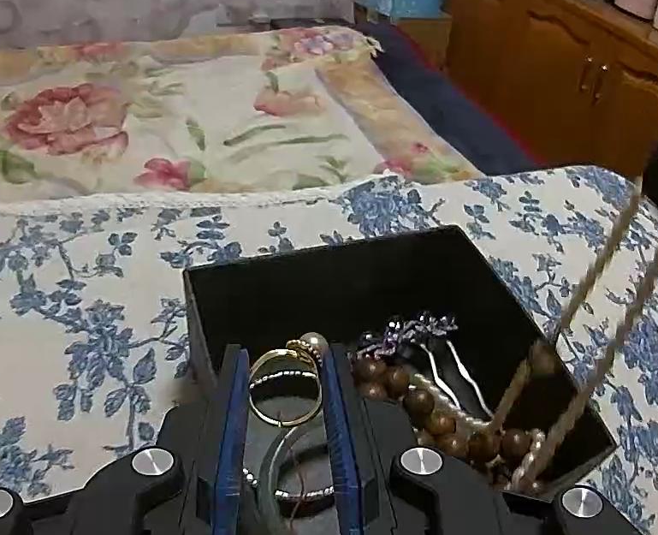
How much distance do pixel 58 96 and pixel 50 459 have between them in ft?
3.238

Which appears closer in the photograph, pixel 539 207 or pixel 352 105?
pixel 539 207

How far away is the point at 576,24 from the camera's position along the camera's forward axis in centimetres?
129.9

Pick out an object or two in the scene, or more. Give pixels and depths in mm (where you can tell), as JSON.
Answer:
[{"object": "wooden sideboard", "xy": [587, 57], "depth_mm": 1299}, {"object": "hair pin", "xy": [416, 333], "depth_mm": 244}, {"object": "black jewelry box", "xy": [374, 264], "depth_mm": 233}, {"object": "floral bedspread", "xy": [134, 117], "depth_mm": 923}, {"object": "long beige bead necklace", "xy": [619, 334]}, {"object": "gold ring", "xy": [284, 383]}]

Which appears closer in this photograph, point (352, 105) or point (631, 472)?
point (631, 472)

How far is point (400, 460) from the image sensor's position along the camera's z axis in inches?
3.20

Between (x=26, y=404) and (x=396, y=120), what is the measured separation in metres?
0.941

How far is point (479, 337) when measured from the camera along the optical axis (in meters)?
0.234

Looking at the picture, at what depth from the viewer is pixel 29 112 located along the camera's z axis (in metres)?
0.897

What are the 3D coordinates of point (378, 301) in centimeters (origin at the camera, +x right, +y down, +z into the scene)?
(2.3, 1.6, 24.6)

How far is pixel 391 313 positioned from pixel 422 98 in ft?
3.176

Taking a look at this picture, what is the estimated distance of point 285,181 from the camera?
0.827 m

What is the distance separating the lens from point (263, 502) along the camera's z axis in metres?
0.174

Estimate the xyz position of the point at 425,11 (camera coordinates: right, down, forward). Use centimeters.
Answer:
(36.3, -91.1, 171.6)

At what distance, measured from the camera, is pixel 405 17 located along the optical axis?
5.588 ft

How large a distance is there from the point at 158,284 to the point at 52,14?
1827 millimetres

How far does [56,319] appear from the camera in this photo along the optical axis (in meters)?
0.237

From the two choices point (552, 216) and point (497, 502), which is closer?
point (497, 502)
